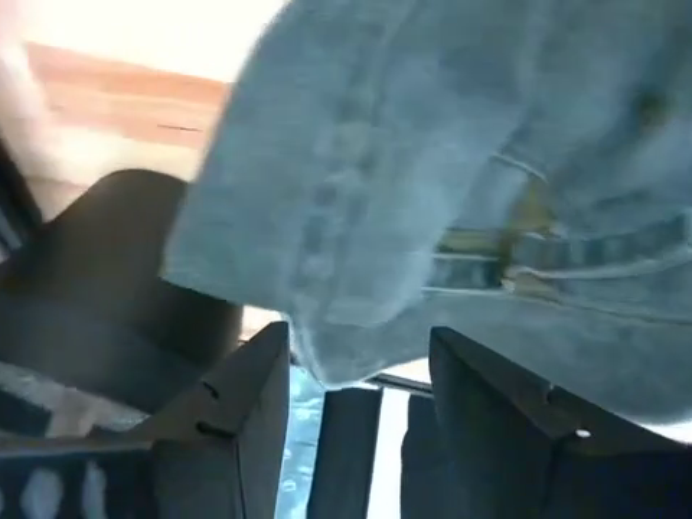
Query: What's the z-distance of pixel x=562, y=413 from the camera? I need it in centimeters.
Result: 6.8
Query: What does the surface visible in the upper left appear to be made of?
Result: Light brown wood
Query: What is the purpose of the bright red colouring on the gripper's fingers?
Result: The gripper's fingers are black, not red.
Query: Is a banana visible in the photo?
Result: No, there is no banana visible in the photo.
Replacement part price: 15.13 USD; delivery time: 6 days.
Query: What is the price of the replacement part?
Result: The replacement part costs 15.13 USD.
